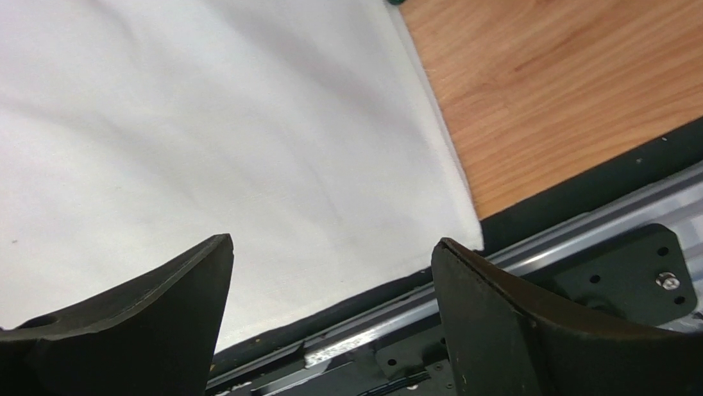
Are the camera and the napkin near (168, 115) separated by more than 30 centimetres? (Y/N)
N

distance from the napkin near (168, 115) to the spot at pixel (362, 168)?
~11.6 centimetres

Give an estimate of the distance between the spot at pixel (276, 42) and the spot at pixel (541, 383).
~19.8 centimetres

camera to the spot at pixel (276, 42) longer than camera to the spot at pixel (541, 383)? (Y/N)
Y

